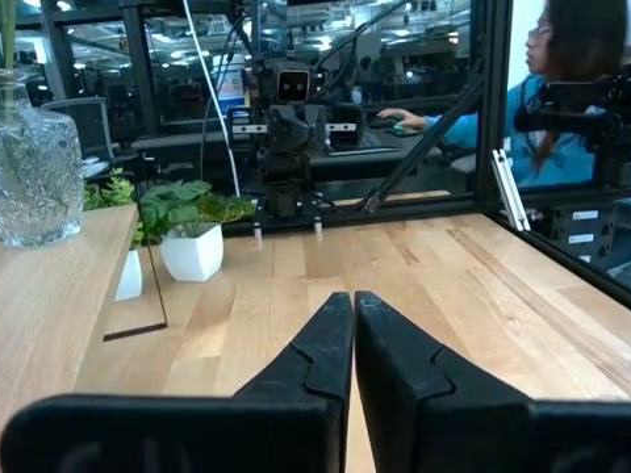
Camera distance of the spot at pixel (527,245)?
Depth: 633mm.

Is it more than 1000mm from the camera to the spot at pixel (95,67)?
yes

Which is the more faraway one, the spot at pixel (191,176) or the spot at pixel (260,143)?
The spot at pixel (191,176) sits farther back.

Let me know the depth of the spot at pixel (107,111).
2693mm.

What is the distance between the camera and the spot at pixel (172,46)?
1090mm.

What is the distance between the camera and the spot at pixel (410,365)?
Around 68mm.

